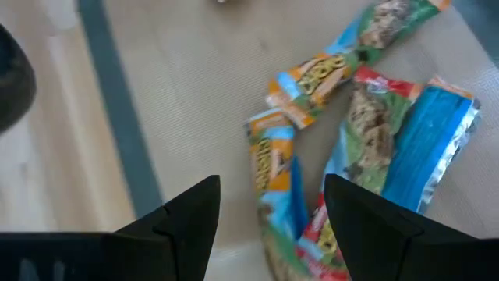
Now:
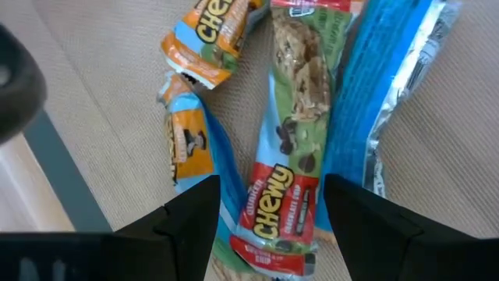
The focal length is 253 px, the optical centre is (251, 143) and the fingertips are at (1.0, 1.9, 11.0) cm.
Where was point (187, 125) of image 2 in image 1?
[283, 150]
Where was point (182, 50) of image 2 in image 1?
[280, 93]
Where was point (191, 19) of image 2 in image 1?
[294, 74]
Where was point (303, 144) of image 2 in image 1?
[367, 185]
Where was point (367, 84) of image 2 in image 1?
[422, 152]
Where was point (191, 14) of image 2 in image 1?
[295, 70]
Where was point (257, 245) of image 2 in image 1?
[315, 257]
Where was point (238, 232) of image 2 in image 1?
[300, 244]
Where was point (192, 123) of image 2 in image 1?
[286, 150]
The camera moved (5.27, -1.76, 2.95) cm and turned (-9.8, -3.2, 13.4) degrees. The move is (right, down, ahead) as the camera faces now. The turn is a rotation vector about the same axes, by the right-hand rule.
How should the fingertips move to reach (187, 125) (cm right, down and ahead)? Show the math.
Match in image 1: (283, 150)
Lens distortion: small
Corrected for the turn = (283, 150) rotated by (9.8, 3.2, -13.4) degrees = (294, 97)
Shift in x = 294 - 187 = 107 px
Pixels from centre = 294 - 251 = 43 px
Depth = (focal length * move right - pixels from centre * move ahead) / shift = (253 * 5.27 - 43 * 2.95) / 107 = (1333.31 - 126.85) / 107 = 1206.46 / 107 = 11.3 cm
Right of the camera = (x - centre x) * depth / focal length = (187 - 251) * 11.3 / 253 = -2.9 cm
Down from the camera = (y - centre y) * depth / focal length = (125 - 143) * 11.3 / 253 = -0.8 cm
From the fingertips = (right, down, depth) - fingertips = (-2.9, -0.8, 11.3) - (1.0, 1.9, 11.0) = (-3.9, -2.7, 0.3) cm
Would closing now pinch that exact spot? no
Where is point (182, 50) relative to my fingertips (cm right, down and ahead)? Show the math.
Match in image 1: (280, 93)
Lens distortion: small
Corrected for the turn = (280, 93) rotated by (9.8, 3.2, -13.4) degrees = (278, 38)
Shift in x = 278 - 182 = 96 px
Pixels from centre = 278 - 251 = 27 px
Depth = (focal length * move right - pixels from centre * move ahead) / shift = (253 * 5.27 - 27 * 2.95) / 96 = (1333.31 - 79.65) / 96 = 1253.66 / 96 = 13.1 cm
Right of the camera = (x - centre x) * depth / focal length = (182 - 251) * 13.1 / 253 = -3.6 cm
Down from the camera = (y - centre y) * depth / focal length = (50 - 143) * 13.1 / 253 = -4.8 cm
From the fingertips = (right, down, depth) - fingertips = (-3.6, -4.8, 13.1) - (1.0, 1.9, 11.0) = (-4.6, -6.7, 2.1) cm
Would closing now pinch that exact spot? no
